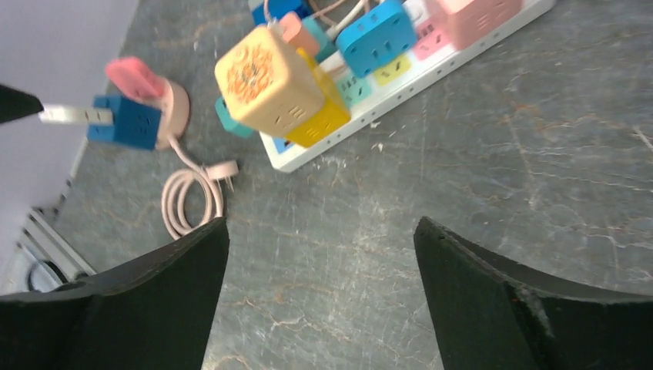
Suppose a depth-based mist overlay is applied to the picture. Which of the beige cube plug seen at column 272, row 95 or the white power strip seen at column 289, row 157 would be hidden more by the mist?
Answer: the white power strip
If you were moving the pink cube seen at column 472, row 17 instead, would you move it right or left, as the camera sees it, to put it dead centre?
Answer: left
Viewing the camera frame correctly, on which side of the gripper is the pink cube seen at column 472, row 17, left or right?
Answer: right
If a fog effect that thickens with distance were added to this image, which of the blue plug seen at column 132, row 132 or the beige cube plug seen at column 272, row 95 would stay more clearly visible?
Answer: the beige cube plug
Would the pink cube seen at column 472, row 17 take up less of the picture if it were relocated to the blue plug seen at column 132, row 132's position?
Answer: yes
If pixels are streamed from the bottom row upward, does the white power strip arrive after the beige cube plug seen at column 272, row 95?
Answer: no
